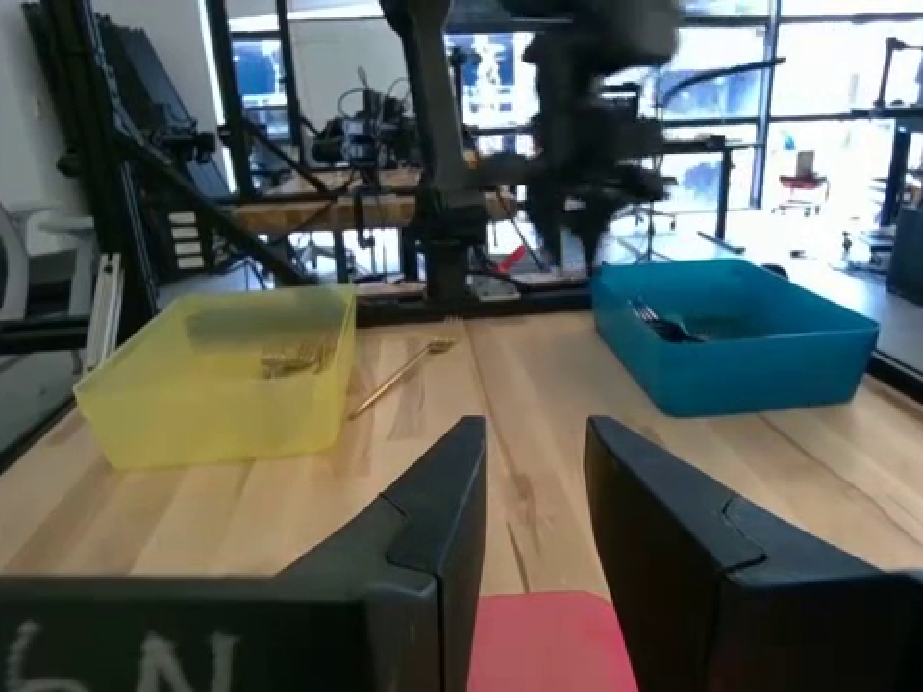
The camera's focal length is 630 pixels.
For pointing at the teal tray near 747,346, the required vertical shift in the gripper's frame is down.
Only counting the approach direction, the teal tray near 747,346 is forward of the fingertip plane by 35.4 cm.
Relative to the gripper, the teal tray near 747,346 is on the right.
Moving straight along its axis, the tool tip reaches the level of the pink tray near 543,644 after 13.0 cm.
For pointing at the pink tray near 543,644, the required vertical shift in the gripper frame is down.
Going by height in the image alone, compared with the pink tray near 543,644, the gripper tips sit higher.
